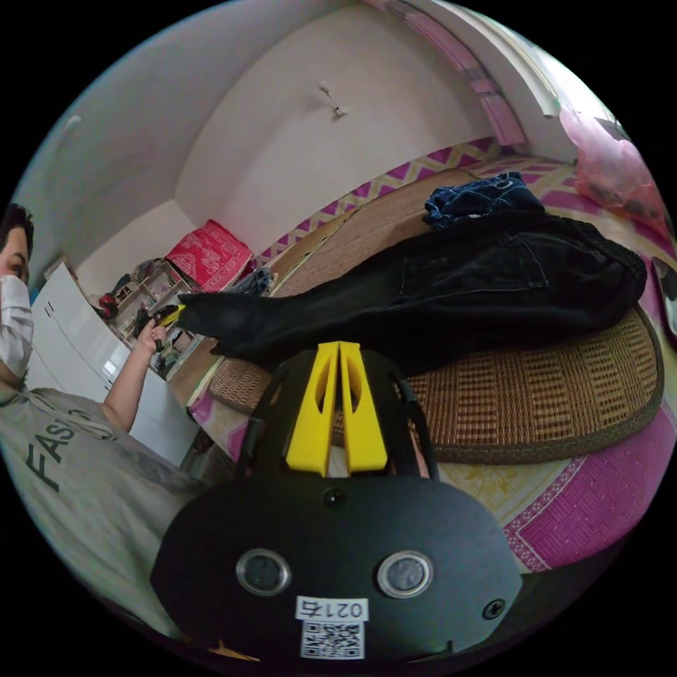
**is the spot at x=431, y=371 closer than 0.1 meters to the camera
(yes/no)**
no

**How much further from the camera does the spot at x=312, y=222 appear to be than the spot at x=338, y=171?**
0.52 meters

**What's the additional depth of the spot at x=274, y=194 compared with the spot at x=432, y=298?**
1.59 meters

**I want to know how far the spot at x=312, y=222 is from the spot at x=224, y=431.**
2.21 meters

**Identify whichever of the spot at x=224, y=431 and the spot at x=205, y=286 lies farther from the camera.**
the spot at x=205, y=286

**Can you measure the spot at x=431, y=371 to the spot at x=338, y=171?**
2.06 meters

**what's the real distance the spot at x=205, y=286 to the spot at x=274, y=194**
1.39 meters

